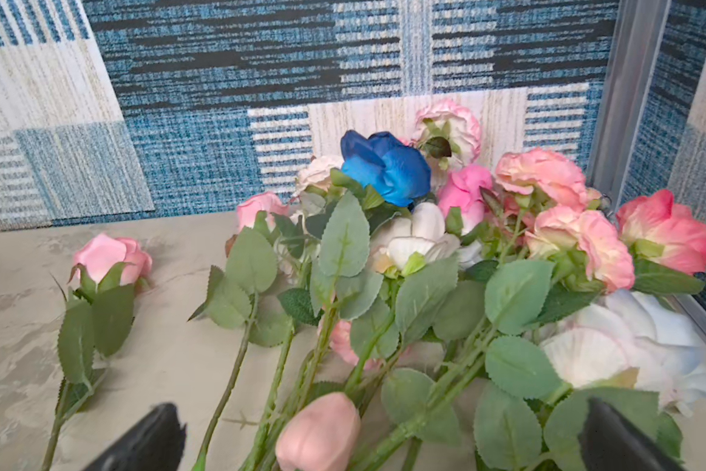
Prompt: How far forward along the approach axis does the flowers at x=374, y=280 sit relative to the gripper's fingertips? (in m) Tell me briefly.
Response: Roughly 0.154 m.

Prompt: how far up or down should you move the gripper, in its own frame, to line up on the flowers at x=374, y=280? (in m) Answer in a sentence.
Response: It's 0.078 m down in the gripper's frame.

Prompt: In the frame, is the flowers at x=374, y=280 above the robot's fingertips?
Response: Yes.

